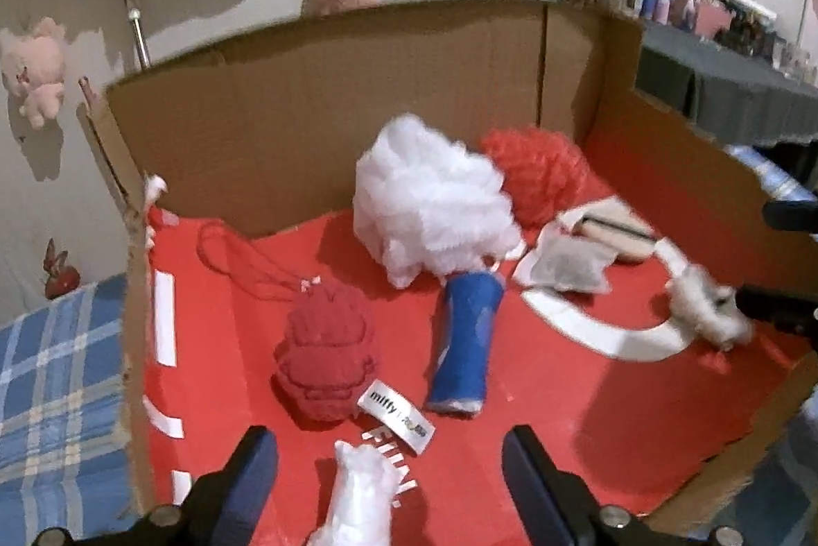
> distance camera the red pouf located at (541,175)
23.7 cm
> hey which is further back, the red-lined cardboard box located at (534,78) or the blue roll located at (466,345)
The red-lined cardboard box
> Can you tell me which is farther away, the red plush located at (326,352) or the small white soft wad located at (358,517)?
The red plush
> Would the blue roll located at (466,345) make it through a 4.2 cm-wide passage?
Yes
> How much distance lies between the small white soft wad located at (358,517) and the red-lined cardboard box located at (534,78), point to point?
30.0 cm
